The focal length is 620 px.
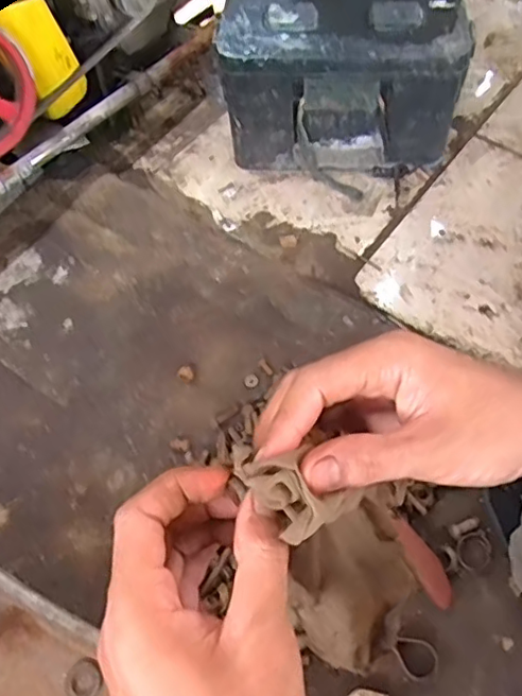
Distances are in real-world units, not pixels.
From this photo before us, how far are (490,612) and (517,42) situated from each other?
1018 mm

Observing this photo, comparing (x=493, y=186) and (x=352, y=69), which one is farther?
(x=493, y=186)

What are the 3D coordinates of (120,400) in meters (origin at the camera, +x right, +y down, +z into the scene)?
(-0.193, 0.072, 0.859)

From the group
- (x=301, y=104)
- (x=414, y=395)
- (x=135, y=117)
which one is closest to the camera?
(x=414, y=395)

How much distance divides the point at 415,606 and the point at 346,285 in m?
0.457

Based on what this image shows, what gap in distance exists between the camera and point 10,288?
0.960m

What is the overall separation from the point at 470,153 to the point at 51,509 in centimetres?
86.6

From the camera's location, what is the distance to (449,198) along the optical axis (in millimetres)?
992

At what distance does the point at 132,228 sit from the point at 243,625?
0.842m

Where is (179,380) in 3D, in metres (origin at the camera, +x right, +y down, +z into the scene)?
(-0.112, 0.045, 0.862)

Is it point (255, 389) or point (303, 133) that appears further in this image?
point (303, 133)

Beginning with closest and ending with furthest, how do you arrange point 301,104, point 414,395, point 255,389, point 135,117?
point 414,395, point 255,389, point 301,104, point 135,117

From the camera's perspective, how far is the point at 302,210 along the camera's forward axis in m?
1.012

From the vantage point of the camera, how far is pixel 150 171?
1075 mm

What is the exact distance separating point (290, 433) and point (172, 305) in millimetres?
696

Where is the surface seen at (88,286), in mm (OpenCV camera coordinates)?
(-263, -94, 950)

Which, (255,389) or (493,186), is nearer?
(255,389)

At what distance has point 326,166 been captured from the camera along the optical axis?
1.031m

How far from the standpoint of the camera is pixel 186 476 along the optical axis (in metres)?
0.248

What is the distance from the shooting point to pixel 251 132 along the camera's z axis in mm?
982

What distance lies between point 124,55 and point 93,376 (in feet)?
1.818

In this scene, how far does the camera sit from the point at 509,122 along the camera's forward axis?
1051mm

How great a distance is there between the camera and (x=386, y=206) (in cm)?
100.5
